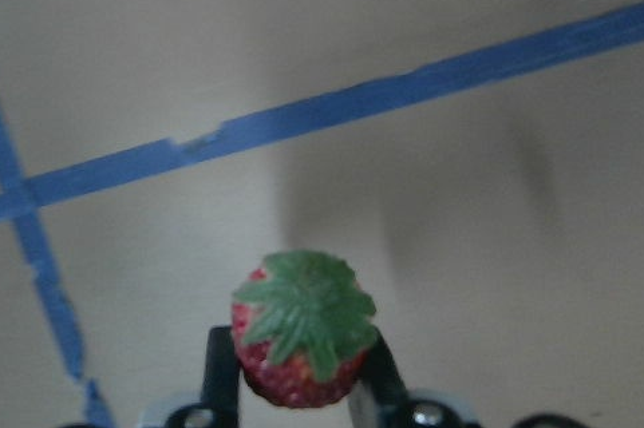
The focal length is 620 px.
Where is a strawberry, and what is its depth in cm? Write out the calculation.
Location: (305, 333)
Opposite edges: (304, 250), (304, 407)
Size in the image = 407 − 250 = 157 px
Real size ≈ 3.2 cm
Distance from the camera = focal length × real size / size in the image = 620 × 3.2 / 157 = 12.6 cm
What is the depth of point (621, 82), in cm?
16.9
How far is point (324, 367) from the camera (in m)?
0.122
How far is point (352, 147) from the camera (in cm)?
18.1
